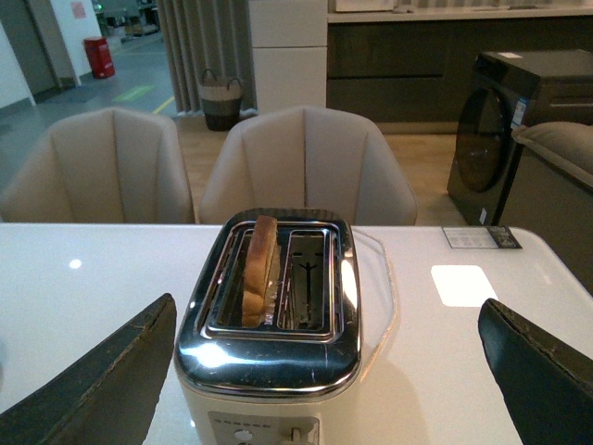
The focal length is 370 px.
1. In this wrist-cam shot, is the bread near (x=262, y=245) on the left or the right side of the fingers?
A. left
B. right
A.
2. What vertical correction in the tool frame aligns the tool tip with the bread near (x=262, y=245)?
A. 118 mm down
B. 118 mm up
A.
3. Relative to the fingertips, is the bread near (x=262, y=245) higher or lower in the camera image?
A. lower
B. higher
B.
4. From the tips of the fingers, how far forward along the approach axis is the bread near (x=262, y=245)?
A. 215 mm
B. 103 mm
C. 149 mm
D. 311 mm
A.
